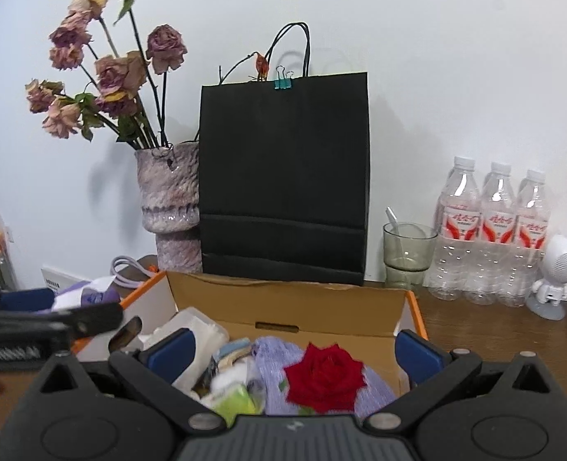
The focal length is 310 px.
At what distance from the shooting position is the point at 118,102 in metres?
0.370

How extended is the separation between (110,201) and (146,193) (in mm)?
311

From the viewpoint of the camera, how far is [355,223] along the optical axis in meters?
0.388

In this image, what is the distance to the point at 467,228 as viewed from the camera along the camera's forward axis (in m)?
0.393

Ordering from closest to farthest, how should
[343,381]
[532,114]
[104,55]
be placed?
1. [343,381]
2. [532,114]
3. [104,55]

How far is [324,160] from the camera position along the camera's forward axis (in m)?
0.387

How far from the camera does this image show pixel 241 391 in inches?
8.35

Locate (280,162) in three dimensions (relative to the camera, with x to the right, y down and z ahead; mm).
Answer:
(-4, -94, 413)

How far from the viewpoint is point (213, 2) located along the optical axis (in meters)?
0.465

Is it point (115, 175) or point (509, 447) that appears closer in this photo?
point (509, 447)

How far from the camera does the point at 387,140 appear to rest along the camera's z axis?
1.489 ft

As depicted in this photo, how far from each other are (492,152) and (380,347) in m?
0.349

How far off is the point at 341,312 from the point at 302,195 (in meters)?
0.162

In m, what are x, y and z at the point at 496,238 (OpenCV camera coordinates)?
(0.317, 0.005, 0.379)

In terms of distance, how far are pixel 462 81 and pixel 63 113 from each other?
2.065 feet

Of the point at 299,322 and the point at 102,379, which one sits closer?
the point at 102,379

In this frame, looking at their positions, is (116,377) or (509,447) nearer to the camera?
(509,447)

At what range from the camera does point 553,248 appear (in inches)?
13.59

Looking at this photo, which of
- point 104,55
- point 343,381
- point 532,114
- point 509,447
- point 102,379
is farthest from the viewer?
point 104,55

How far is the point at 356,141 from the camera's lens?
0.358 meters

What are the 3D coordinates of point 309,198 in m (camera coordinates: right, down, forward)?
(0.034, -0.042, 0.408)

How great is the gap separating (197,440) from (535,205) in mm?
508

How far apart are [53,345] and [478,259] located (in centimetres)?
50.8
